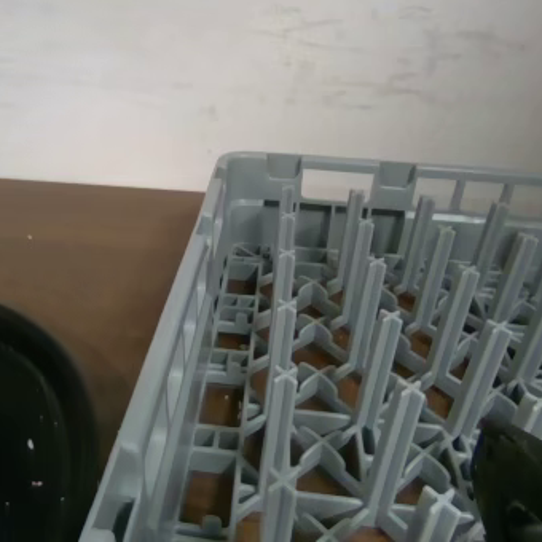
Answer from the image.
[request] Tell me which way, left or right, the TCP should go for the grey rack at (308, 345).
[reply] right
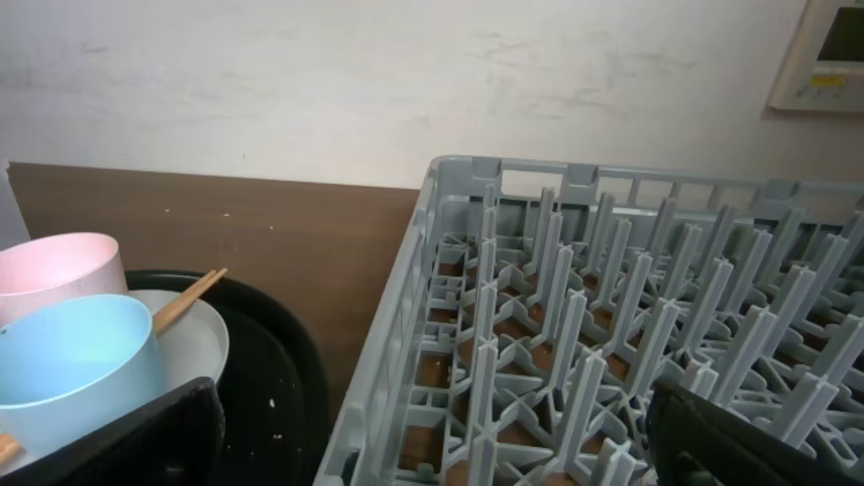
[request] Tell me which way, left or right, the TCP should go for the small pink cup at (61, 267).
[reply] left
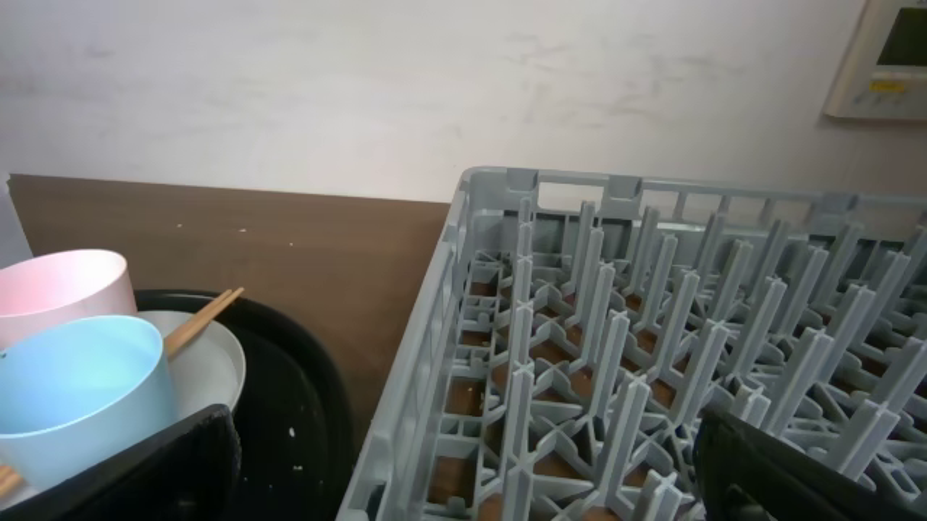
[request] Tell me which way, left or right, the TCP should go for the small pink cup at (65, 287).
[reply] left
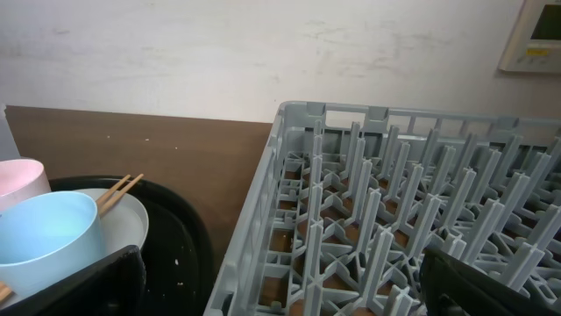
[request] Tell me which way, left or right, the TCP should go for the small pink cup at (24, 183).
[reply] left
